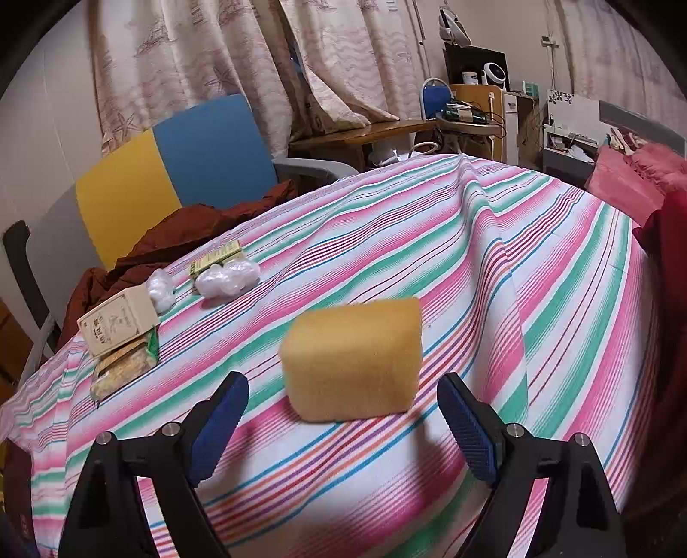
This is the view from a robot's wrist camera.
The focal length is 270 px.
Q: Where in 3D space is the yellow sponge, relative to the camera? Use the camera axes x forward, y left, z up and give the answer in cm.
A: 12.0, -0.6, -2.7
